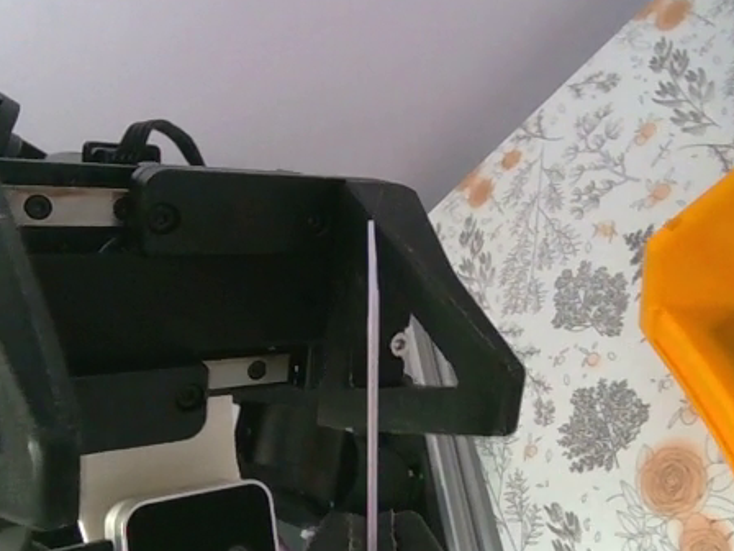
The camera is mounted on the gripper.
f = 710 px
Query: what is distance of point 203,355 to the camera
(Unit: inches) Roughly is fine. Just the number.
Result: 7
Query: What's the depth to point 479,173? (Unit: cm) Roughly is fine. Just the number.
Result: 64
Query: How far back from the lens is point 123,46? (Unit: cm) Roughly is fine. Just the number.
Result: 59
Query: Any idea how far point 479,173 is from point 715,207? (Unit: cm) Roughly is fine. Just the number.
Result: 31
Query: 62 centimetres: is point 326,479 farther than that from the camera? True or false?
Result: false
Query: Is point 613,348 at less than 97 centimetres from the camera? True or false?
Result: true
